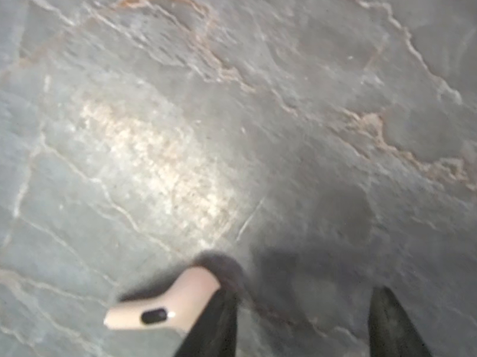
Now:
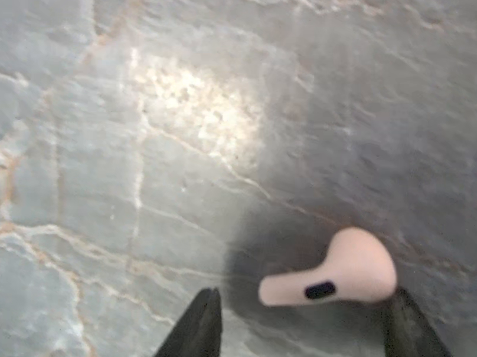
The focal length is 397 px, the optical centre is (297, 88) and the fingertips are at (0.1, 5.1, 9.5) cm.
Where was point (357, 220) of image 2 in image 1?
[206, 261]
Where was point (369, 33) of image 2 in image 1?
[242, 105]
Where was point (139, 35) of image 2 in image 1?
[56, 65]
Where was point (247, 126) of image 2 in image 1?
[129, 161]
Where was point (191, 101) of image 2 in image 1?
[86, 129]
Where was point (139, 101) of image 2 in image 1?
[41, 121]
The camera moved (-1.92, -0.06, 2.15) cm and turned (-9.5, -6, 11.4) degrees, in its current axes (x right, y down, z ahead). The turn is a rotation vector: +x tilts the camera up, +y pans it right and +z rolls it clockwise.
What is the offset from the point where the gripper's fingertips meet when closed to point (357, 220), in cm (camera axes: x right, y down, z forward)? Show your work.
Same point in image 1: (206, 261)
Lens distortion: small
With the camera's turn undone = (206, 261) rotated by (9.5, 6, -11.4) degrees = (280, 195)
Disparity in x = 280 − 357 = -77 px
Pixels from centre = 280 − 297 = -17 px
Depth = (focal length × move right − pixels from centre × move ahead) ÷ disparity = (397 × (-1.92) − (-17) × 2.15) ÷ (-77) = (-762.24 − (-36.55)) ÷ (-77) = -725.69 ÷ (-77) = 9.4 cm
Right of the camera ≈ 1.4 cm
Down from the camera ≈ 2.9 cm
Offset = (right, down, depth) − fingertips = (1.4, 2.9, 9.4) − (0.1, 5.1, 9.5) = (1.3, -2.2, -0.1) cm
If I closed now, would that point be between the fingertips? no
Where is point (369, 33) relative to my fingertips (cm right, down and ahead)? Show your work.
Same point in image 1: (242, 105)
Lens distortion: small
With the camera's turn undone = (242, 105) rotated by (9.5, 6, -11.4) degrees = (281, 46)
Disparity in x = 281 − 369 = -88 px
Pixels from centre = 281 − 297 = -16 px
Depth = (focal length × move right − pixels from centre × move ahead) ÷ disparity = (397 × (-1.92) − (-16) × 2.15) ÷ (-88) = (-762.24 − (-34.4)) ÷ (-88) = -727.84 ÷ (-88) = 8.3 cm
Right of the camera = (x − centre x) × depth ÷ focal length = (369 − 297) × 8.3 ÷ 397 = 1.5 cm
Down from the camera = (y − centre y) × depth ÷ focal length = (33 − 88) × 8.3 ÷ 397 = -1.1 cm
Offset = (right, down, depth) − fingertips = (1.5, -1.1, 8.3) − (0.1, 5.1, 9.5) = (1.4, -6.2, -1.2) cm
If I closed now, would that point be between the fingertips? no
